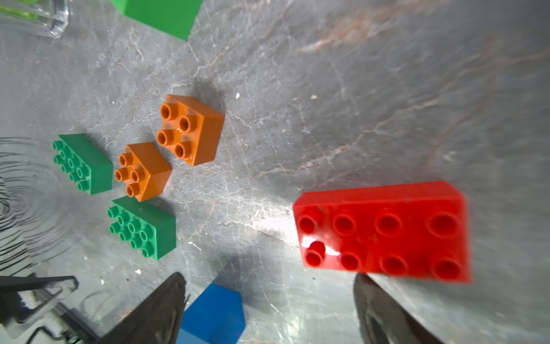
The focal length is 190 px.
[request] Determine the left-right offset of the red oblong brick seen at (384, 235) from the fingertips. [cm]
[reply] right 4.6 centimeters
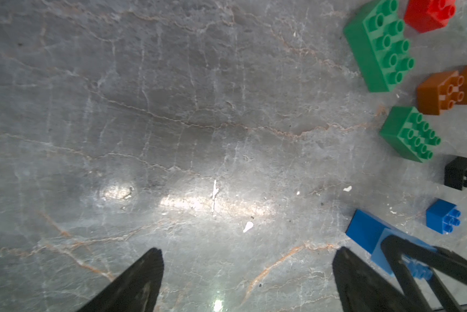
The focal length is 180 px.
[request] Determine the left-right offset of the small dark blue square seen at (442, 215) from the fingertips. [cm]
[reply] right 27.2 centimeters
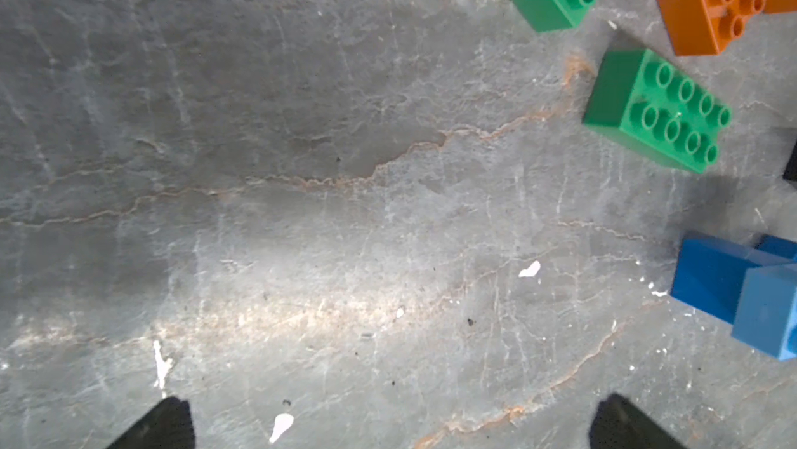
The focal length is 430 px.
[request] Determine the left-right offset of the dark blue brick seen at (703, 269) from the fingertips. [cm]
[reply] right 16.3 centimeters
